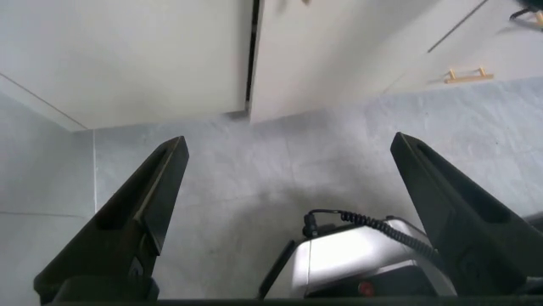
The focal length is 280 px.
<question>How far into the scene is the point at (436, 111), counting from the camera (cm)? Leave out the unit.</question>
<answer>91.1</answer>
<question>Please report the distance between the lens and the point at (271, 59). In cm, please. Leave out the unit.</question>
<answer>48.5</answer>
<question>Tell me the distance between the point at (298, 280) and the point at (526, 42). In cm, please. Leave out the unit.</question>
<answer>77.6</answer>
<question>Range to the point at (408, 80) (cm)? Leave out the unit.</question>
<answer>71.0</answer>
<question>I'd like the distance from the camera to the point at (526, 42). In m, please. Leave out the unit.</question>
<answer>0.651</answer>
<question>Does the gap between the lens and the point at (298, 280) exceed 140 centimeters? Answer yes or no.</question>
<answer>No</answer>
